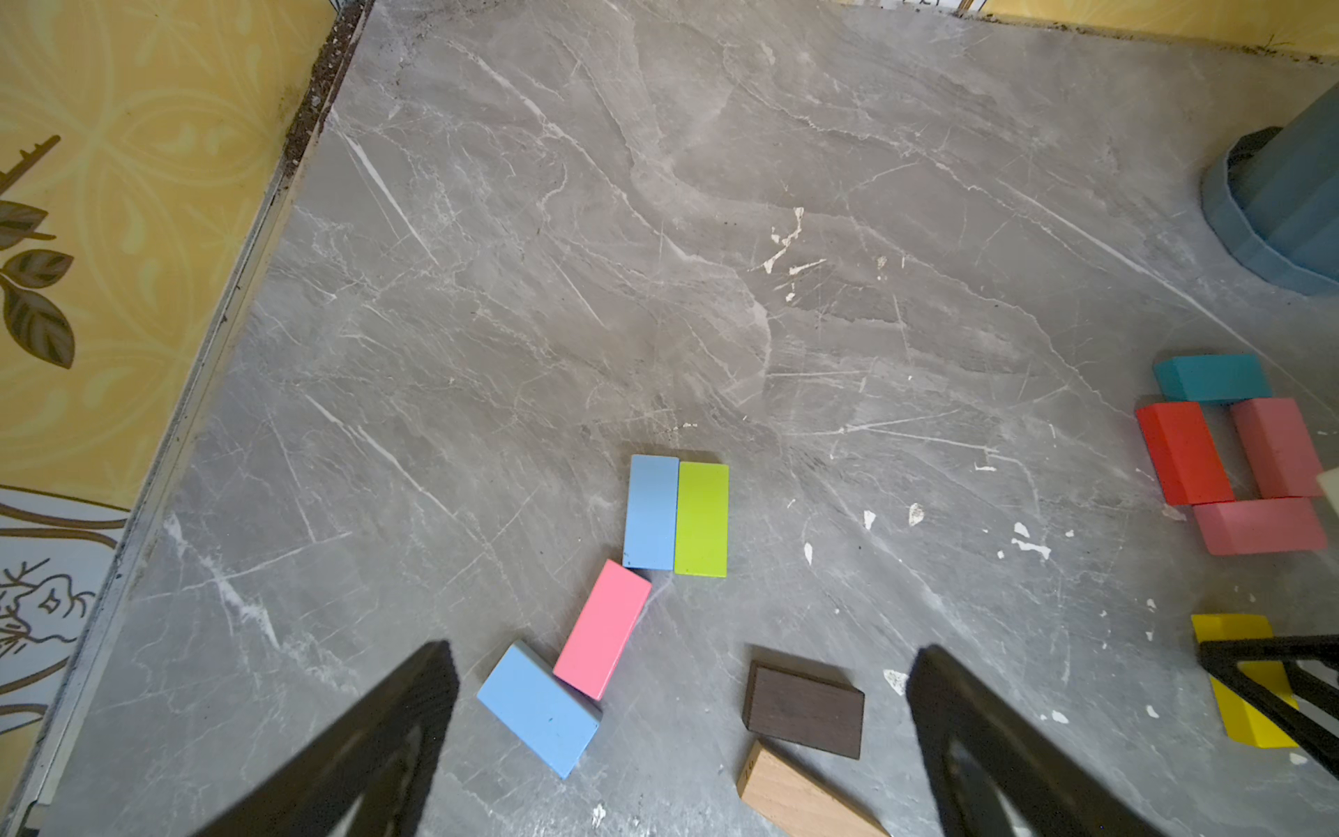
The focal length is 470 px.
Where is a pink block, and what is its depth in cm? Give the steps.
Position in the image: (611, 612)
Opposite edges: (578, 618), (627, 641)
Apparent size = sqrt((627 - 578)^2 + (641 - 618)^2) = 54 px
True size ≈ 2.9 cm
Depth = focal length * true size / apparent size = 470 * 2.9 / 54 = 25.2 cm
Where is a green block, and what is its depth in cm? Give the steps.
Position in the image: (704, 480)
Opposite edges: (677, 518), (728, 520)
Apparent size = sqrt((728 - 677)^2 + (520 - 518)^2) = 51 px
True size ≈ 2.9 cm
Depth = focal length * true size / apparent size = 470 * 2.9 / 51 = 26.7 cm
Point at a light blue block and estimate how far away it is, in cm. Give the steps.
Position in the image: (541, 710)
Opposite edges: (494, 668), (585, 748)
Apparent size = sqrt((585 - 494)^2 + (748 - 668)^2) = 121 px
True size ≈ 6.0 cm
Depth = focal length * true size / apparent size = 470 * 6.0 / 121 = 23.3 cm
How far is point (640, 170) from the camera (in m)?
0.359
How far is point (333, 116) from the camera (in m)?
0.361
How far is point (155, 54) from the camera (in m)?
0.298
